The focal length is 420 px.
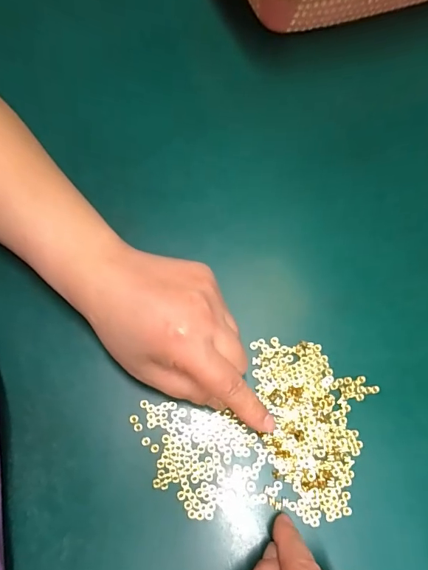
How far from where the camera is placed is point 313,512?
242 millimetres

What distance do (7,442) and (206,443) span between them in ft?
0.425

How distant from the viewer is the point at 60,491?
244mm

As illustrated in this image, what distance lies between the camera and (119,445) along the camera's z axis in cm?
25.6

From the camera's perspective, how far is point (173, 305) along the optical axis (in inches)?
9.15

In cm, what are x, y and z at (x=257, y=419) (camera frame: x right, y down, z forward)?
(2.6, 8.5, 23.6)

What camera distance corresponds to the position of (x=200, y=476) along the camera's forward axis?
0.248 metres

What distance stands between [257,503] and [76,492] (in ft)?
0.377

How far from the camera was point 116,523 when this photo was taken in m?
0.237

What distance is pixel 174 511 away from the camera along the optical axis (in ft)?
0.789

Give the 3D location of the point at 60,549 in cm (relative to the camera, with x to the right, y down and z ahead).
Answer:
(-9.5, 16.7, 22.9)

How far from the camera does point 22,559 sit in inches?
8.91

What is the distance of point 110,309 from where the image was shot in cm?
24.5

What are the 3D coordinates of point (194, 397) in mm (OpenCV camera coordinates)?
(-12, 76, 250)
